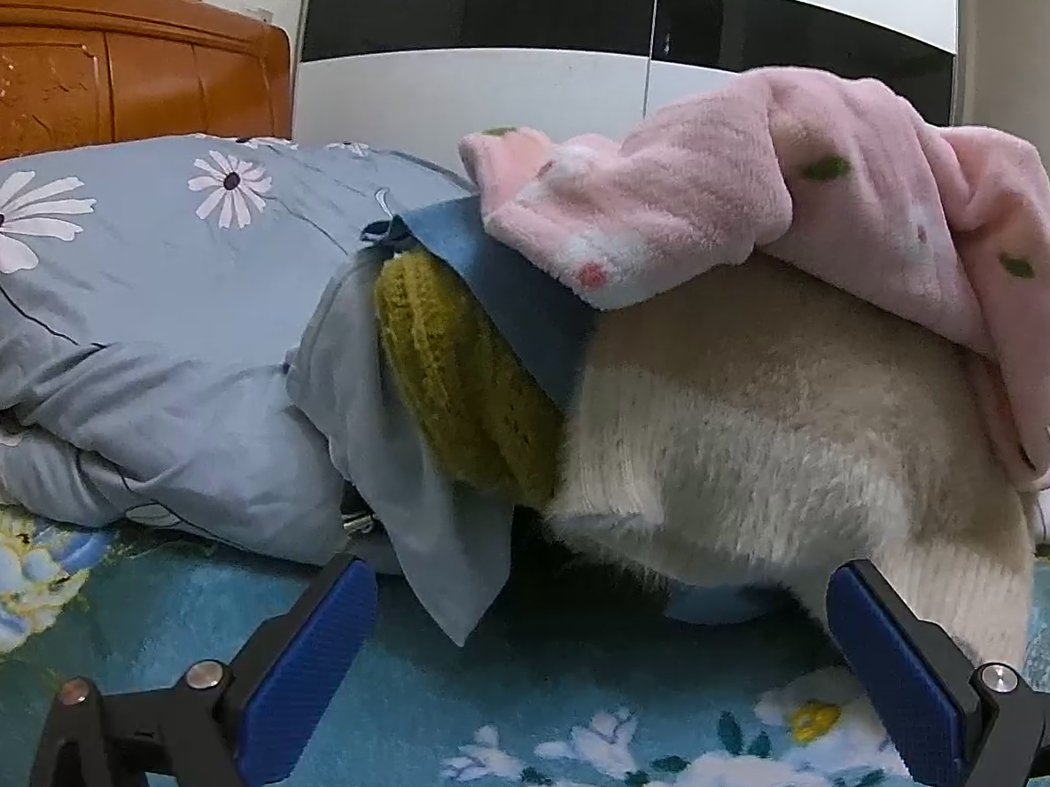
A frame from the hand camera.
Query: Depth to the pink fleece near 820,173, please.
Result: 0.18m
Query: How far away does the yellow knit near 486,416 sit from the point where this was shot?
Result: 0.19m
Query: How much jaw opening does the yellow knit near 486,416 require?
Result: 0.04m
